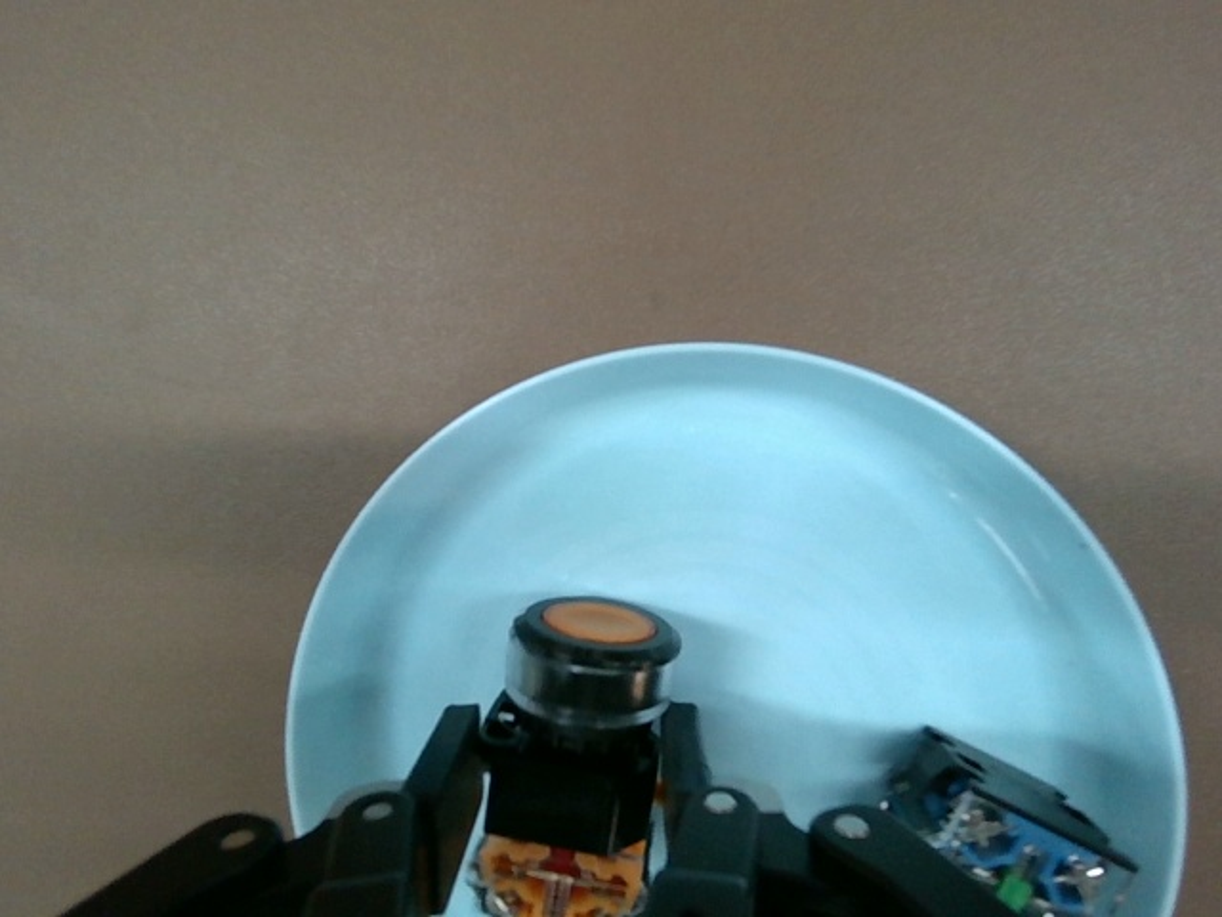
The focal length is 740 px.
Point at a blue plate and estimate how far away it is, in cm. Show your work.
Pixel: (800, 499)
Edge pixels: (329, 567), (1155, 652)
Size in pixels = √((1155 − 329)² + (652 − 567)²) = 830 px
Real size ≈ 16.5 cm
Distance from the camera = focal length × real size ÷ size in pixels = 740 × 16.5 ÷ 830 = 14.7 cm
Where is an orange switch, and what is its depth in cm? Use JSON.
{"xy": [589, 719], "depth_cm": 13.6}
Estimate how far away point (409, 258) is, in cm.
17.3
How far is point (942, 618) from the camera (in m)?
0.157
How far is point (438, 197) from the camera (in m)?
0.170
